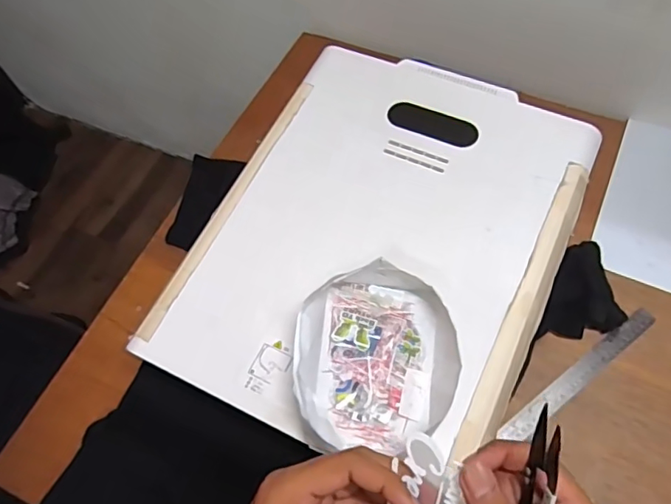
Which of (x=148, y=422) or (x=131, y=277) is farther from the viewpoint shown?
(x=131, y=277)

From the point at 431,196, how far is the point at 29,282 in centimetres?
158.8

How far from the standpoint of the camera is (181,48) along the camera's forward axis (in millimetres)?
2020

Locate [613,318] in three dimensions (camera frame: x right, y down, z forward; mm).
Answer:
(379, 90, 717)

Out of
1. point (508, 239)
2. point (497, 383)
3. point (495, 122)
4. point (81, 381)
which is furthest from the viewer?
point (81, 381)

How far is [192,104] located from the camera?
2.050m

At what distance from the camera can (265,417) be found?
0.564 m

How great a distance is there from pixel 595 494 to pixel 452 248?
1.144ft

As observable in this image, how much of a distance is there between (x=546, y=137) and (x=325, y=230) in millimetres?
305

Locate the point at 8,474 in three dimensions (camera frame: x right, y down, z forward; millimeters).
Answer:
(-425, 289, 710)

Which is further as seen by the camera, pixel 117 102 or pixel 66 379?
pixel 117 102

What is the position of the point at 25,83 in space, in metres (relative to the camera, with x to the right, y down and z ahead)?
(-1.211, -0.660, 2.129)

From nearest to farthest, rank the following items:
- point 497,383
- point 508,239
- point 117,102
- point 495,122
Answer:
point 497,383 → point 508,239 → point 495,122 → point 117,102

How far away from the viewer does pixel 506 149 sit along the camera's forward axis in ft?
2.192

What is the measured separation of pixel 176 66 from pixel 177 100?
0.120m

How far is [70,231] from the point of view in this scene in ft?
6.151

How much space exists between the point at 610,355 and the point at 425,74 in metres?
0.459

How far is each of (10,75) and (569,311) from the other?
2231 mm

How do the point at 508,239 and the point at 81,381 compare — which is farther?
the point at 81,381

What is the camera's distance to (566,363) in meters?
0.710

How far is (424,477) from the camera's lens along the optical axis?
0.299m

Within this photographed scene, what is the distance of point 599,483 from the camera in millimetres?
645

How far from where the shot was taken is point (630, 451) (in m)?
0.659
